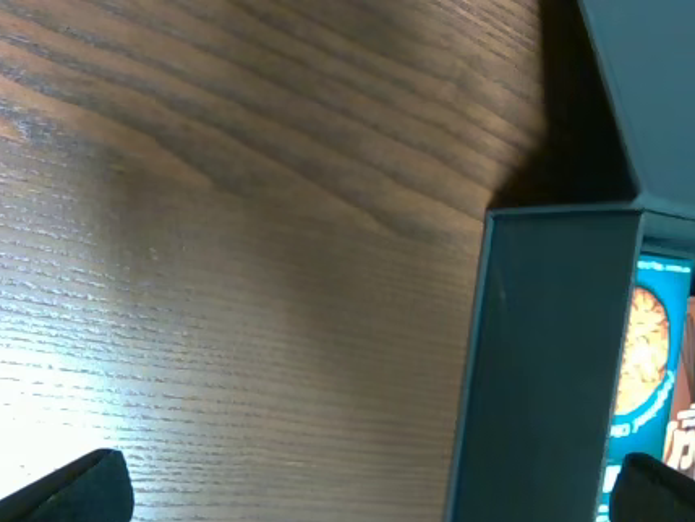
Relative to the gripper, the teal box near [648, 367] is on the right.
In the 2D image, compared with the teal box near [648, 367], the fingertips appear lower.
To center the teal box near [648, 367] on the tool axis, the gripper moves 12.8 centimetres to the right and 6.3 centimetres down.
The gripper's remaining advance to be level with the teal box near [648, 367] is 12.8 centimetres.
